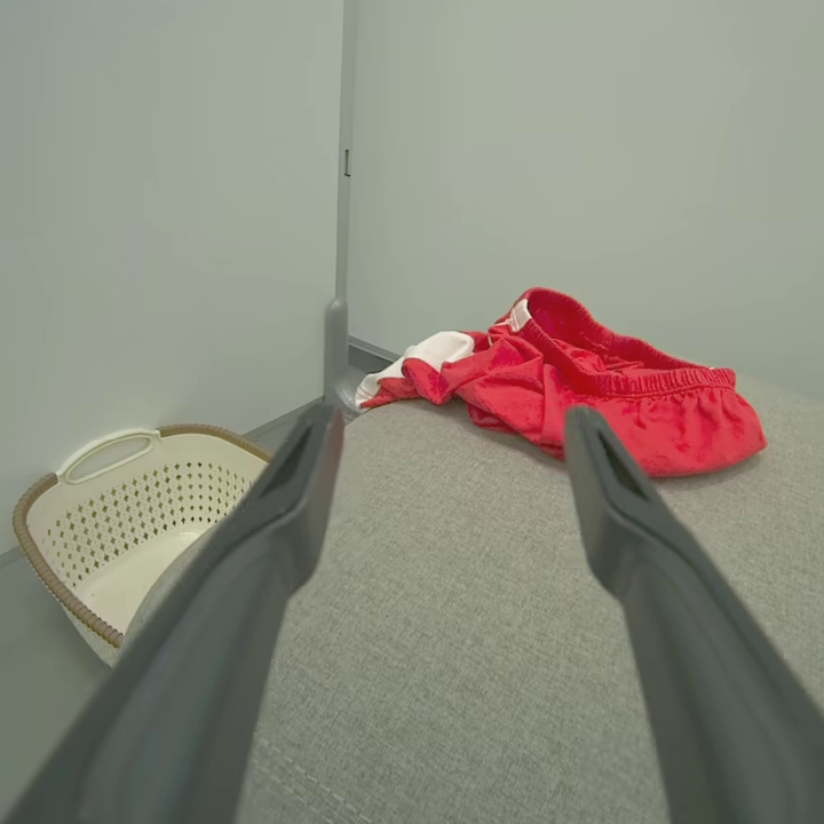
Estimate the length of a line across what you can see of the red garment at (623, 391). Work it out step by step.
Real size ≈ 23.7 cm
Edge pixels: (426, 341), (760, 426)
Size in the image = sqrt((760 - 426)^2 + (426 - 341)^2) = 345 px
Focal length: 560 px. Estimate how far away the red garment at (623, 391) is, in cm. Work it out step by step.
Distance from the camera = focal length * real size / size in the image = 560 * 23.7 / 345 = 38.5 cm
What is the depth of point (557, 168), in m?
0.814
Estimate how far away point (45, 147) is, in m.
0.474
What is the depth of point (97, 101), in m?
0.493
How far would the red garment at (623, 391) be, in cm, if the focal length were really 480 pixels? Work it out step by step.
Distance from the camera = focal length * real size / size in the image = 480 * 23.7 / 345 = 33.0 cm
